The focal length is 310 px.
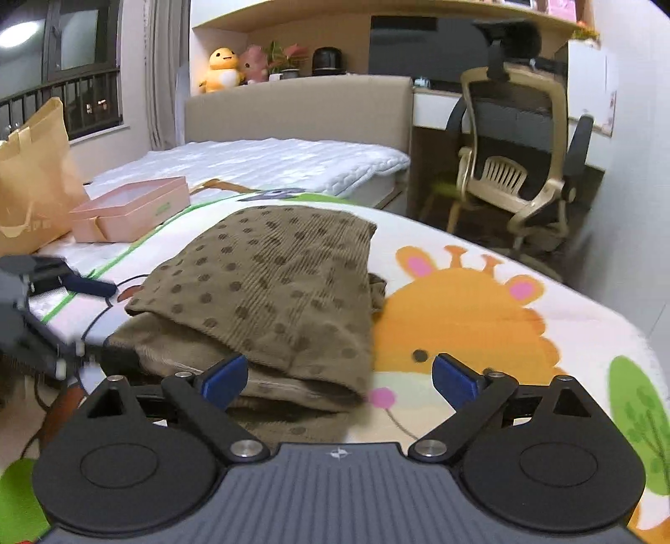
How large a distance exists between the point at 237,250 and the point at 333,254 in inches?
3.13

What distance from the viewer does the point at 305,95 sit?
1302 millimetres

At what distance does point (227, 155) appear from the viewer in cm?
113.7

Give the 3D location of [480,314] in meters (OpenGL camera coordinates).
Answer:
(0.136, -0.028, -0.284)

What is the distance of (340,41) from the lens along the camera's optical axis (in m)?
1.50

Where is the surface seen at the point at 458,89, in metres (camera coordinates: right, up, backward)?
(0.589, 0.975, -1.255)

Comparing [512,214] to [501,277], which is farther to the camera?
[512,214]

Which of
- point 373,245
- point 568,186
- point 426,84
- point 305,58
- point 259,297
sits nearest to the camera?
point 259,297

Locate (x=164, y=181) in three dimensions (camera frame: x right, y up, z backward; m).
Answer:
(-0.377, 0.224, -0.571)

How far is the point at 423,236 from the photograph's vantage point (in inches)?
16.05

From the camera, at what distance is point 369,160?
970 millimetres

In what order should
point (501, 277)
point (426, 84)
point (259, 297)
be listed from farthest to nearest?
point (426, 84) > point (501, 277) > point (259, 297)

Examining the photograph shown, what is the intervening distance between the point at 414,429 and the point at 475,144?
121.0cm

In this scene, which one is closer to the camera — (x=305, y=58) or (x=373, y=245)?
(x=373, y=245)

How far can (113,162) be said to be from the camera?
191.3 centimetres

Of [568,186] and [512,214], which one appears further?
[512,214]

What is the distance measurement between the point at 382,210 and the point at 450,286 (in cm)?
88.6

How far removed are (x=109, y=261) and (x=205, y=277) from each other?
0.869 ft

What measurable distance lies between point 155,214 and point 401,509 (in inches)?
23.38

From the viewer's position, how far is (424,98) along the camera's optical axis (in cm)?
114.7

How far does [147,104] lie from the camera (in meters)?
1.94

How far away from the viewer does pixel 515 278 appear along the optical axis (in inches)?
12.68

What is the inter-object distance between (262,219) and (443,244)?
0.23 meters
